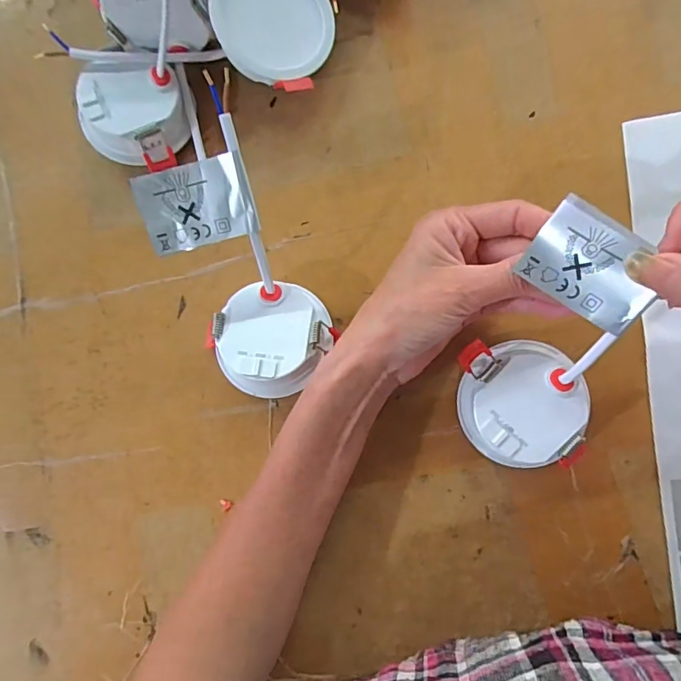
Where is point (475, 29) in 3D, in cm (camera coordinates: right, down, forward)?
(8.5, -19.6, 30.9)

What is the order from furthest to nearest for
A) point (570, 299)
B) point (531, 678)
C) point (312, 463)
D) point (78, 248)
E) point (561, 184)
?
point (78, 248) > point (561, 184) > point (312, 463) > point (570, 299) > point (531, 678)

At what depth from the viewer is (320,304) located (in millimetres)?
303

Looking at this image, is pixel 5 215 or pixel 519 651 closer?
pixel 519 651

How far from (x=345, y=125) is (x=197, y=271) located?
0.13 m

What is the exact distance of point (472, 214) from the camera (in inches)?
9.77

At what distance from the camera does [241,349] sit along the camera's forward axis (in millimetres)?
283

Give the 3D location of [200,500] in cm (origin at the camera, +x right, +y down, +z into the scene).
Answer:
(-9.1, 10.4, 31.8)

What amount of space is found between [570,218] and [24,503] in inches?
14.54

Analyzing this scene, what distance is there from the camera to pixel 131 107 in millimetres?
298

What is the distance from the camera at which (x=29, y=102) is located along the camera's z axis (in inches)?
13.30

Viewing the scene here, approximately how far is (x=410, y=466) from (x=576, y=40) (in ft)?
0.92

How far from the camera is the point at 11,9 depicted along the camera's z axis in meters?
0.34

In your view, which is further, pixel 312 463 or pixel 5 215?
pixel 5 215

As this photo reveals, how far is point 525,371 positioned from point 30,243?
12.96 inches

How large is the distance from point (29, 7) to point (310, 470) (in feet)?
1.20

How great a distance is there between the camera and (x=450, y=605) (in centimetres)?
29.4

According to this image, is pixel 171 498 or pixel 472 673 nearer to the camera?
pixel 472 673

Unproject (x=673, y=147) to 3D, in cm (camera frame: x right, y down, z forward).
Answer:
(19.6, -11.4, 28.8)

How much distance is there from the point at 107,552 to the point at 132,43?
1.054 ft

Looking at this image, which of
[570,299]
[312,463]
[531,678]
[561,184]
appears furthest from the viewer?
[561,184]

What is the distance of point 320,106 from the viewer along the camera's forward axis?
31.7cm

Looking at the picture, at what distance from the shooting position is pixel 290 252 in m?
0.32
